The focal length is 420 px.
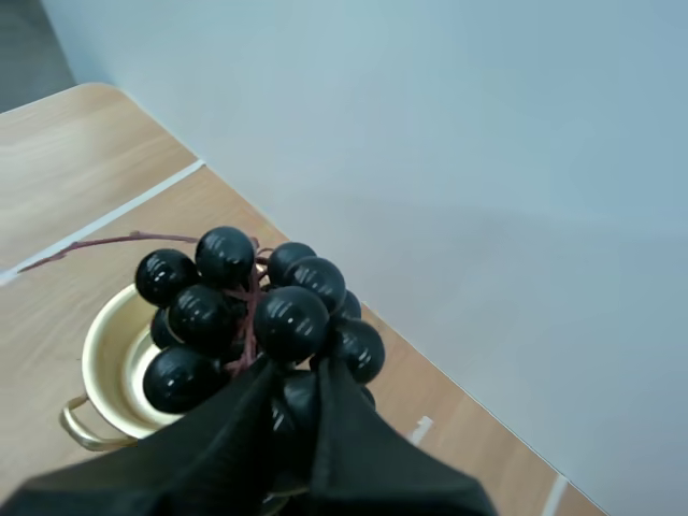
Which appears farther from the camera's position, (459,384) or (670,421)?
(459,384)

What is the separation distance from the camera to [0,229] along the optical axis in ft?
1.551

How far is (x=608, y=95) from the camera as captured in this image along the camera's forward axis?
0.223 metres

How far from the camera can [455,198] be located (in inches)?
13.27

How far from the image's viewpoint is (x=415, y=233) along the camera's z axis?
395mm

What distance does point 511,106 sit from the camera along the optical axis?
0.860ft

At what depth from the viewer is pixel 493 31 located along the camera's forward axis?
0.793 ft

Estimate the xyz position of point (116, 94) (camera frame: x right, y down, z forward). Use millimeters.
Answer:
(-344, -252, 618)

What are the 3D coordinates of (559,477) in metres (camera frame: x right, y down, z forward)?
(0.247, 0.250, 0.479)

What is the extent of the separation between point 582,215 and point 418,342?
275mm

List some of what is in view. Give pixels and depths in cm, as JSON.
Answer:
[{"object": "grapes", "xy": [289, 317], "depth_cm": 11.4}]

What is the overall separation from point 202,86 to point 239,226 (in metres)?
0.174

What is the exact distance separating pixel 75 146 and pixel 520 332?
59.3 cm

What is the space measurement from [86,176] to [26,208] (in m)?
0.077

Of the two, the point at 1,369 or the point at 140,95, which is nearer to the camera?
the point at 1,369

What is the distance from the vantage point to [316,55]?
1.114ft

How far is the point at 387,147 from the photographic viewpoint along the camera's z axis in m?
0.351

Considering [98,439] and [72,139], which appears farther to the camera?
[72,139]
